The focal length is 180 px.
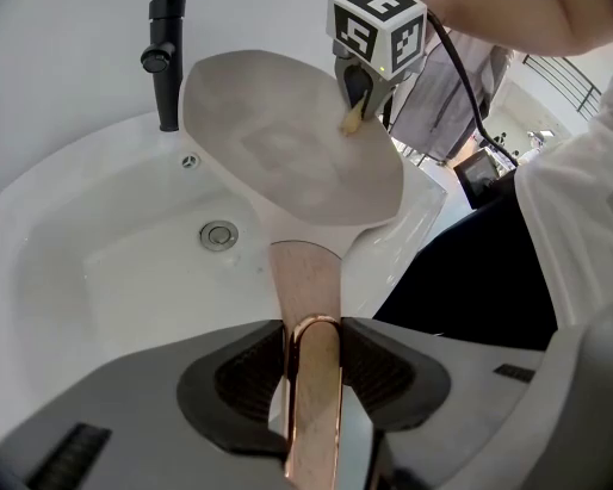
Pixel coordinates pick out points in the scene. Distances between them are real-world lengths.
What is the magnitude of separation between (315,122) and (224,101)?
159 mm

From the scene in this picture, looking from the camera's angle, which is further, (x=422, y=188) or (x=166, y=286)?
(x=422, y=188)

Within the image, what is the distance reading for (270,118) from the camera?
25.2 cm

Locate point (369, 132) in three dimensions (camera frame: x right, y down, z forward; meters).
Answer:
(0.111, -0.197, 0.270)

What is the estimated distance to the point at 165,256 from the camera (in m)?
0.232

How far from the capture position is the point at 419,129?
23.17 inches

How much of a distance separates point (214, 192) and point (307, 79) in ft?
0.845

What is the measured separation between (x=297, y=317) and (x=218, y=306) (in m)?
0.175

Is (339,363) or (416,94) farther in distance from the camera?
(416,94)

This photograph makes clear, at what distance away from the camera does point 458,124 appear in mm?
492

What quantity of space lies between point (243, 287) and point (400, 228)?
8.71 inches

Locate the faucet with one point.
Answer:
(166,37)

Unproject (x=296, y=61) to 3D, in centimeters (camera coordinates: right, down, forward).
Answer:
(-1.9, -30.5, 21.1)

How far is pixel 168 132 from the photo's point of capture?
7.69 inches

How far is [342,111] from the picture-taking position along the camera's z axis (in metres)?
0.263

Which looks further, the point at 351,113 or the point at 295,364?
the point at 351,113

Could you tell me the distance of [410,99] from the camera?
0.518 metres

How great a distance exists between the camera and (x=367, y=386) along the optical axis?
0.073 metres
